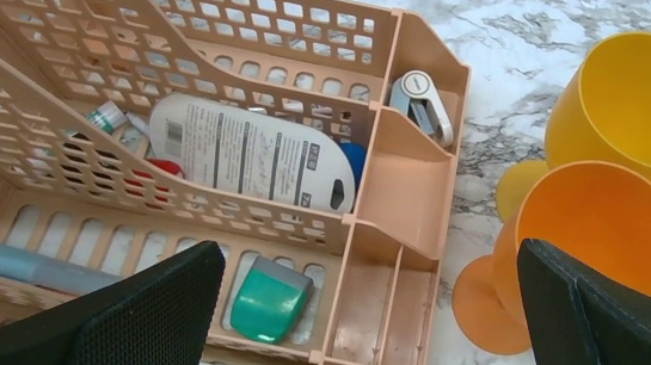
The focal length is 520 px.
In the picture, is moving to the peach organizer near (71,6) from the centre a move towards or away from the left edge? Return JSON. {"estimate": "towards"}
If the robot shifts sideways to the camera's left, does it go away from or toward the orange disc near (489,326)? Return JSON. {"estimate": "away from"}
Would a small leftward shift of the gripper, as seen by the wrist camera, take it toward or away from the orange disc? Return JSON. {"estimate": "away from"}
